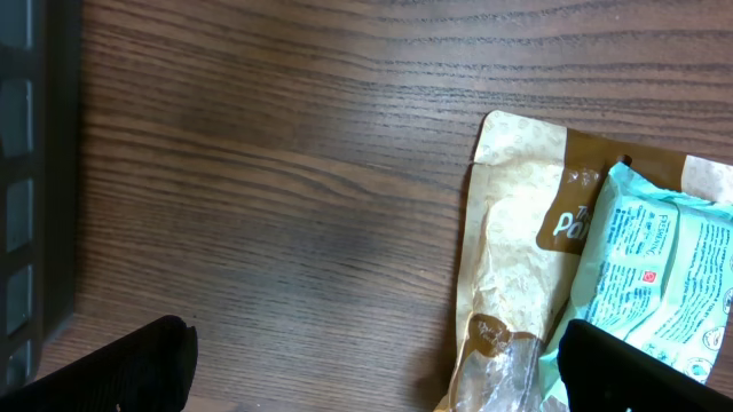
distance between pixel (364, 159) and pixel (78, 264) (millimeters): 166
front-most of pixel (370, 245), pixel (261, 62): pixel (261, 62)
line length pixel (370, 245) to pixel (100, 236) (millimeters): 144
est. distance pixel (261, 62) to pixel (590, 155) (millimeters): 171
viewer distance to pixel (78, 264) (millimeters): 200
